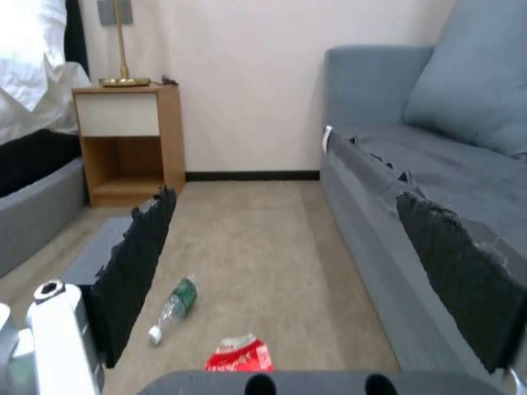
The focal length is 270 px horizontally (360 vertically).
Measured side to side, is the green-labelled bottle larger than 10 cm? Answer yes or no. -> No.
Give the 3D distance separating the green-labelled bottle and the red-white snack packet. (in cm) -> 22.2 cm
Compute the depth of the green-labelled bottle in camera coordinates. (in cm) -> Its depth is about 71.3 cm.
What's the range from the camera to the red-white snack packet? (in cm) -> Estimated at 59.8 cm.
